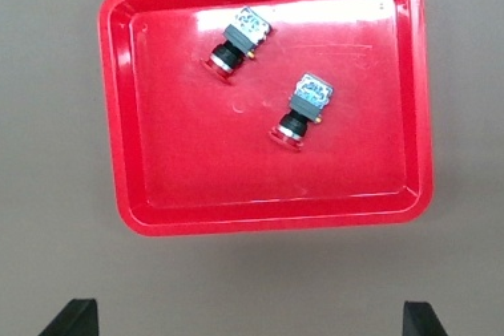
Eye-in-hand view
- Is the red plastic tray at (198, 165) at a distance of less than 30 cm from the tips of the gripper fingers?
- no
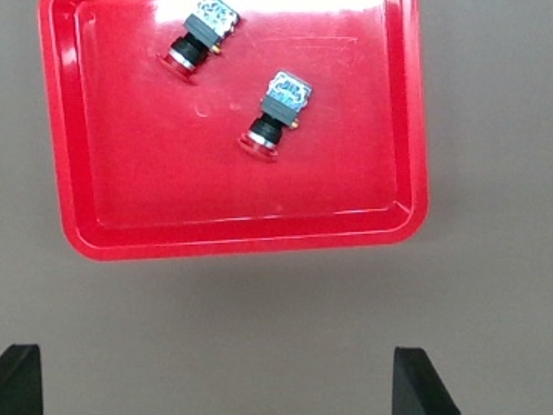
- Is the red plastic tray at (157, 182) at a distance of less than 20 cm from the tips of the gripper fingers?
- no
